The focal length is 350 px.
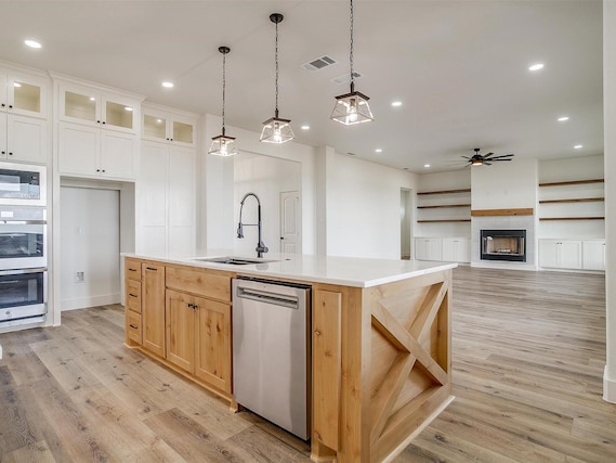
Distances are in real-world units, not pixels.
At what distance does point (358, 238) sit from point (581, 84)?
5.39 meters

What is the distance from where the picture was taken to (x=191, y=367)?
99.8 inches

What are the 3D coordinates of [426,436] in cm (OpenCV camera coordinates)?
(65, 113, 197)

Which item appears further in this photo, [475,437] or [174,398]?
[174,398]

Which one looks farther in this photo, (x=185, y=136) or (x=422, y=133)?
(x=422, y=133)

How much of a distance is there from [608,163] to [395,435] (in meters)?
2.23

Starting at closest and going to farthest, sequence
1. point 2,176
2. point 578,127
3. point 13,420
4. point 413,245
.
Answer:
point 13,420, point 2,176, point 578,127, point 413,245

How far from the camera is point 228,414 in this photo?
216 centimetres

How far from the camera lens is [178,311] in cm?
266

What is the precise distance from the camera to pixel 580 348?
3.36 meters

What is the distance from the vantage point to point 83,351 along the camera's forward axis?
10.5 ft

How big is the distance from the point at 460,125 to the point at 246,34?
14.8 feet

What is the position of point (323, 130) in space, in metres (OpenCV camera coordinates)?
(0.28, -1.90, 6.64)

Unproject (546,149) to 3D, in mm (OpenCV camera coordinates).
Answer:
(5488, -1903, 8346)

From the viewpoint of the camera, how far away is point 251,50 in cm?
363

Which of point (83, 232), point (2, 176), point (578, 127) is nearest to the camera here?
point (2, 176)

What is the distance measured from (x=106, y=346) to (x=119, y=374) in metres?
0.79

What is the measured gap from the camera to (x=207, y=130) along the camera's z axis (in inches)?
222

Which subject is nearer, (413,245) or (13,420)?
(13,420)

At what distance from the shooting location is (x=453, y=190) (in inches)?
438

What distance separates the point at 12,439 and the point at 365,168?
8.71m

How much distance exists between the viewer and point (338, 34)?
3.33 metres

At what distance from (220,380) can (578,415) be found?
2226 mm
